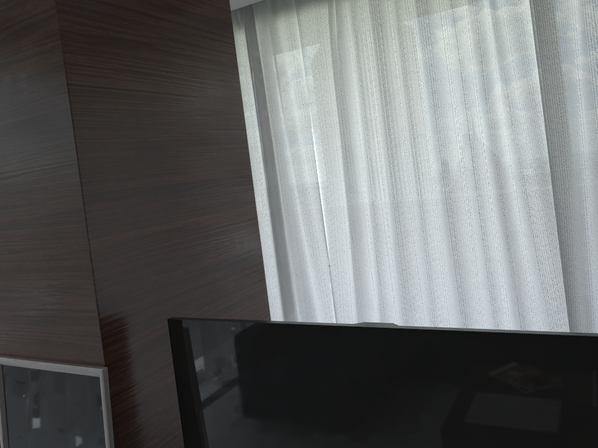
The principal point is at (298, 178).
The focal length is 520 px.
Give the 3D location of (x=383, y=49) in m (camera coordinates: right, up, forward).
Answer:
(0.40, 0.61, 2.45)

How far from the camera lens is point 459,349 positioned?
1.06 metres

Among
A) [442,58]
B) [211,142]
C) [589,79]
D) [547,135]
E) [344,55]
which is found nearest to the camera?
[211,142]

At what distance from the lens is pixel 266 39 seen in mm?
2778

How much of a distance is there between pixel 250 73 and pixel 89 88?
5.12ft

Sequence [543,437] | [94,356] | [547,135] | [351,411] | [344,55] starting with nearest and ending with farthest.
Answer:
[543,437] → [351,411] → [94,356] → [547,135] → [344,55]

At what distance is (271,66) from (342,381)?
194cm

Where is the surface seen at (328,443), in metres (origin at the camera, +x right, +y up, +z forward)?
(0.07, -0.63, 1.23)

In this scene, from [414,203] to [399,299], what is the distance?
1.56 feet

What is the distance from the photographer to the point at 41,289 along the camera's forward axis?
1.48m

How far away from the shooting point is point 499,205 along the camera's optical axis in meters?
2.25

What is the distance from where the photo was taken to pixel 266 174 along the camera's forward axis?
285cm

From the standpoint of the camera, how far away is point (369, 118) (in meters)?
2.56

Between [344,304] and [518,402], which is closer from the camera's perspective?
[518,402]

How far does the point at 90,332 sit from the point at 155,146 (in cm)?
57

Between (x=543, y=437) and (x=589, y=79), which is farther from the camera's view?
(x=589, y=79)

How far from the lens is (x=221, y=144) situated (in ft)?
6.24

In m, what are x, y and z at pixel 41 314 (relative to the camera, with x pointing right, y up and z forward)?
(-0.74, -0.39, 1.48)

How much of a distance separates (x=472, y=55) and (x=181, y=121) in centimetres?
136

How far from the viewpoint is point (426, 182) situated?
2.45m

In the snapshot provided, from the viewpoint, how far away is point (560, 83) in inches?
82.7

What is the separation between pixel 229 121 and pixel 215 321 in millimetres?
842

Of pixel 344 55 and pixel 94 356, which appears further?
pixel 344 55
